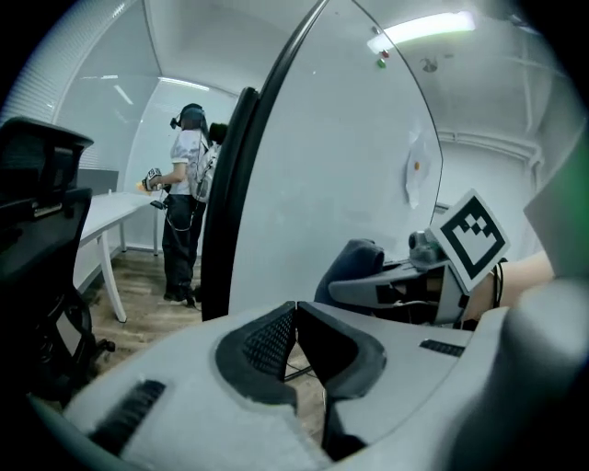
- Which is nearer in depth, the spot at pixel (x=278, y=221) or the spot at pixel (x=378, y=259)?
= spot at pixel (x=378, y=259)
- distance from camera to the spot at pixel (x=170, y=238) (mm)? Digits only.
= 898
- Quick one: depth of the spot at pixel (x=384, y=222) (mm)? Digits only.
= 347
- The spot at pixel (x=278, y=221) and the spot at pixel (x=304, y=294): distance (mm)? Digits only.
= 164
